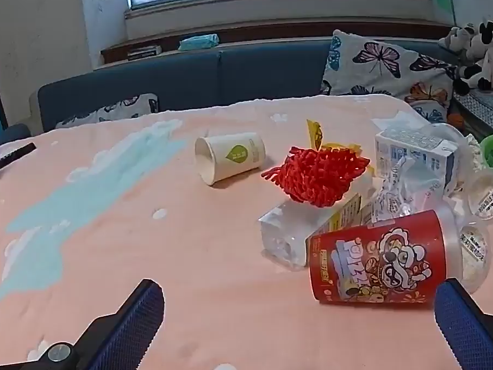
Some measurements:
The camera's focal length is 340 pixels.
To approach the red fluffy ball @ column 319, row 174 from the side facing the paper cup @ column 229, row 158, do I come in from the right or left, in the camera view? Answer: left
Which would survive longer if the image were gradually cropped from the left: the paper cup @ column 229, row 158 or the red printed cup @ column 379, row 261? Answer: the red printed cup
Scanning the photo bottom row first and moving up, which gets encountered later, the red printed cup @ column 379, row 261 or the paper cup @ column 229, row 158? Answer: the paper cup
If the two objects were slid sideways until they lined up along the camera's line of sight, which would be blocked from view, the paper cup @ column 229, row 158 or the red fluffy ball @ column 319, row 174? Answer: the paper cup
